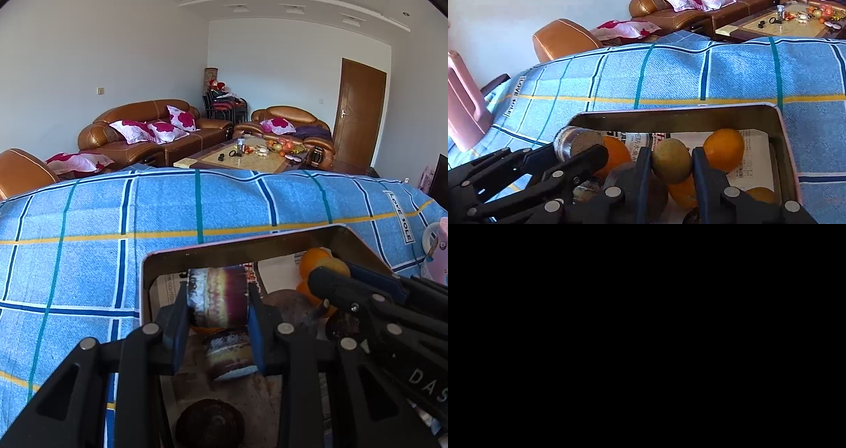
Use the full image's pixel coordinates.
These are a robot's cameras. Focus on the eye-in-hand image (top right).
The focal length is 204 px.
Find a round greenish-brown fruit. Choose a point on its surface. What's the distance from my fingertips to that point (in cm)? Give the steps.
Where the fingertips would meet: at (671, 156), depth ≈ 12.9 cm
Round greenish-brown fruit: at (671, 160), depth ≈ 10.6 cm
Forward = object depth - fingertip depth = 10.6 - 12.9 = -2.3 cm
Right of the fingertips ≈ 0.0 cm
Down from the fingertips ≈ -0.4 cm
Distance = √(forward² + right² + down²) = √((-2.3)² + 0.0² + (-0.4)²) = 2.3 cm
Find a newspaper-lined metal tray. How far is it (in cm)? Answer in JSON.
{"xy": [783, 137], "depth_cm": 12.3}
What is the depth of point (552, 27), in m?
1.082
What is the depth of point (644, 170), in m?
0.094
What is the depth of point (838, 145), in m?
0.134
